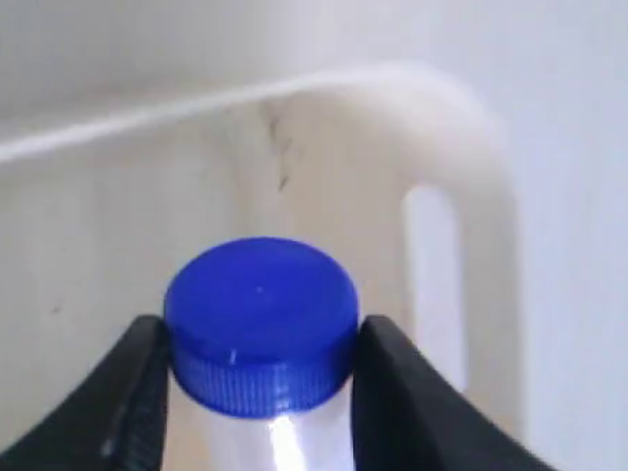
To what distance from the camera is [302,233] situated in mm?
347

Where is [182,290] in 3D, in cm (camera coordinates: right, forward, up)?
(-2.3, 11.8, -1.0)

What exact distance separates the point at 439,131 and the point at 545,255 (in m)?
0.12

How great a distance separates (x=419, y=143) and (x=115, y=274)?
0.17 meters

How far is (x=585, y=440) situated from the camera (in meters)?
0.49

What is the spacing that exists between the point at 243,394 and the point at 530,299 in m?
0.36

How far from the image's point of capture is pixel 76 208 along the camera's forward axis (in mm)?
289

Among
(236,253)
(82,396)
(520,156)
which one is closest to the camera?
(82,396)

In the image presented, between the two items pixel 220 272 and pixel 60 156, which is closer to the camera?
pixel 220 272

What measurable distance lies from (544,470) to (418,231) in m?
0.31

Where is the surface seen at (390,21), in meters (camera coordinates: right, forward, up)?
(0.038, 0.344, 0.107)

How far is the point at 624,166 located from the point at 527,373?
146 millimetres

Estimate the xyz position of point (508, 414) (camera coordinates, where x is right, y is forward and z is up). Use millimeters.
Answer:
(120, 453, -110)

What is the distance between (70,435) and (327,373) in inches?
1.77

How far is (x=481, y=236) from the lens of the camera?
0.41 m

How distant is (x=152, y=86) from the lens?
0.29 m

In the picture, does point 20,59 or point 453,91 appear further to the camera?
point 453,91

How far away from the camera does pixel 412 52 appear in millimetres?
355

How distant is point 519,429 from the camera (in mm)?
460

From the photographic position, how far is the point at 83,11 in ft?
0.88

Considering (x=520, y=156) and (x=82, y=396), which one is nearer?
(x=82, y=396)

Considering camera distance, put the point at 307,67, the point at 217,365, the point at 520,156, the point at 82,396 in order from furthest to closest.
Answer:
the point at 520,156 → the point at 307,67 → the point at 217,365 → the point at 82,396

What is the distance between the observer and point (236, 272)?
12.4 cm
